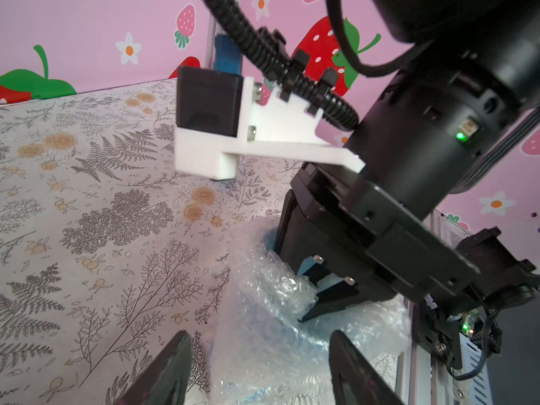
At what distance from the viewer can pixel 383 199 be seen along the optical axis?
0.090 m

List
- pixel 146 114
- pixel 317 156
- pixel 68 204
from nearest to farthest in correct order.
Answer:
pixel 317 156 < pixel 68 204 < pixel 146 114

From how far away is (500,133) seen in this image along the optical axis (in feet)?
0.322

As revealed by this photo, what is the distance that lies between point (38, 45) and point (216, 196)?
382mm

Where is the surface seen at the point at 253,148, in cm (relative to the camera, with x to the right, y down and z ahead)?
(-0.8, -2.3, 10.5)

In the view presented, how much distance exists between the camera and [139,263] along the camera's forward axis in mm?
275

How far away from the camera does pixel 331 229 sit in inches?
4.37

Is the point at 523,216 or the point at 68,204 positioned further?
the point at 523,216

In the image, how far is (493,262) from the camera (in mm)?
314

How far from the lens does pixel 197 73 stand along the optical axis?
3.92 inches

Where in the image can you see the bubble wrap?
[261,267]

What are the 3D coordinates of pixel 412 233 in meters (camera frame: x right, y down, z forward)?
(0.058, 0.012, 0.093)

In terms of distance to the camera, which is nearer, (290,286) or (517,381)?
(290,286)

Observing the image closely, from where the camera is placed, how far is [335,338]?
8.6 cm

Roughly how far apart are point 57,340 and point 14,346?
31 mm

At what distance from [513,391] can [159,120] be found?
719mm

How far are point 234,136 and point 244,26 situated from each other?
4.1cm

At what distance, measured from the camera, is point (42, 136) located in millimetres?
349
